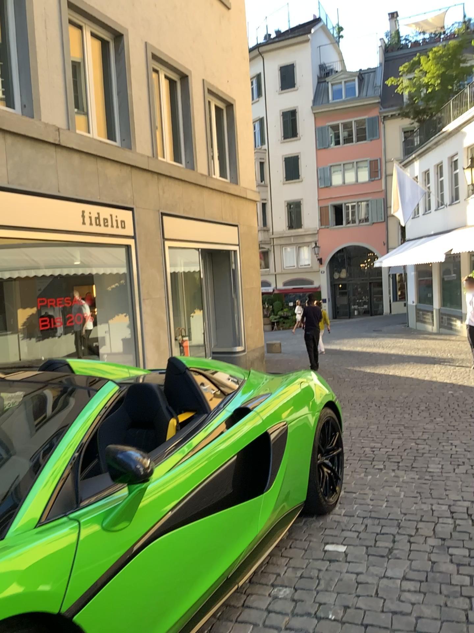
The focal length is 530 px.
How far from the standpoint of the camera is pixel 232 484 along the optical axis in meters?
2.35

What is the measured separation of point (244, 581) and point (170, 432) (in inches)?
32.2

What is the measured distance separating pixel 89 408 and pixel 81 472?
0.25 metres

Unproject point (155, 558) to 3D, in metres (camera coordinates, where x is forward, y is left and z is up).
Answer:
(1.81, 0.28, -0.86)

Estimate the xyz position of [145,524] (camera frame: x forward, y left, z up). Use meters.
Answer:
(1.76, 0.30, -0.72)

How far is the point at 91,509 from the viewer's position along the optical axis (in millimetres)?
1602

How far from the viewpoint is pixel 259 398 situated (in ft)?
9.61

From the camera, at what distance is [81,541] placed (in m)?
1.53

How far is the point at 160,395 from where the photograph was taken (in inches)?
111

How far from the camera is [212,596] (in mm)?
2232

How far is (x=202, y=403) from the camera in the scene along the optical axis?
8.84 ft

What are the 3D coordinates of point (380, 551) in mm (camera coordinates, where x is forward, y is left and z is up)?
(2832, -777, -1300)

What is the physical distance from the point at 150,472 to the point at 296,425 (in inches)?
46.8

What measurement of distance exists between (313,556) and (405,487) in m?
1.27

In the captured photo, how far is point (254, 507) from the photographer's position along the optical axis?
98.7 inches

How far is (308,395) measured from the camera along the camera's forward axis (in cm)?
325
